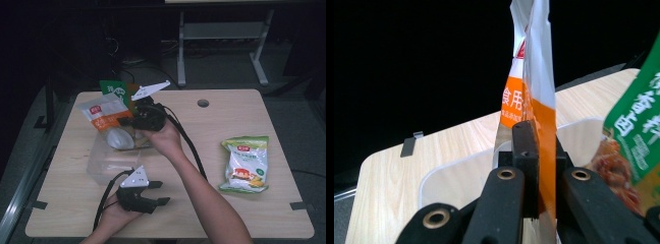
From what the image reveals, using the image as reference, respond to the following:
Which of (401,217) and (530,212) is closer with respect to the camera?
(530,212)

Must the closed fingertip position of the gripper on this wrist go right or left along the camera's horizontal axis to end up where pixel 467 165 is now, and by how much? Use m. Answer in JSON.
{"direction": "left", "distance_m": 0.049}

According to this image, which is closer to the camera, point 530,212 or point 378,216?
point 530,212

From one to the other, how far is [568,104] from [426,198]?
31.3cm

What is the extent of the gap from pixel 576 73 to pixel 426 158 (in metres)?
0.969

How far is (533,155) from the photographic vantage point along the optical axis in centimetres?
7.8

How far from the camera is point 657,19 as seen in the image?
1.046 meters

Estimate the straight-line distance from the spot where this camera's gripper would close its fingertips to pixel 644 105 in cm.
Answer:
16.3

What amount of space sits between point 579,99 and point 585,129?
17.5 cm

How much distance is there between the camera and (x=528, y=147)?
83 mm

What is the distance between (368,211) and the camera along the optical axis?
13.45 inches

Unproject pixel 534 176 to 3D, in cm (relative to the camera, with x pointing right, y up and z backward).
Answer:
(1.3, -1.9, -7.7)

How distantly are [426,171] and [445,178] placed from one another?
0.127 m

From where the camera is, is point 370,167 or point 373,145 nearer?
point 370,167

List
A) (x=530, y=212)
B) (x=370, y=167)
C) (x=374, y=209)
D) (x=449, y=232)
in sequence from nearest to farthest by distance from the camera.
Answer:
1. (x=449, y=232)
2. (x=530, y=212)
3. (x=374, y=209)
4. (x=370, y=167)

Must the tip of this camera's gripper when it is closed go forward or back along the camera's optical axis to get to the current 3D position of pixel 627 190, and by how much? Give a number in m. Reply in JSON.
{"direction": "forward", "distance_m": 0.081}

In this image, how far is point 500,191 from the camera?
62mm

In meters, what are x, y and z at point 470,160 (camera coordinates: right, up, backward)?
(-0.030, -0.045, -0.263)

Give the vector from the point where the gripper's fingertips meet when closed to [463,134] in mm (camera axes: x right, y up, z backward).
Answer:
(-79, -18, -315)

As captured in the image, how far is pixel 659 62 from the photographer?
0.675 feet

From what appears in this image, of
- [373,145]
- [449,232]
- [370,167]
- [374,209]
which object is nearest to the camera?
[449,232]

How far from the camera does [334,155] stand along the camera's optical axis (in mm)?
979

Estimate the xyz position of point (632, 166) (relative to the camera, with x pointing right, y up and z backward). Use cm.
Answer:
(12.5, -4.1, -19.8)

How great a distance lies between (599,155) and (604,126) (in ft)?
0.116

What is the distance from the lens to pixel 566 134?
0.279 meters

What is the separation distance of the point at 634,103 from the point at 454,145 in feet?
0.970

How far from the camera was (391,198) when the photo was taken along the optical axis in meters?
0.351
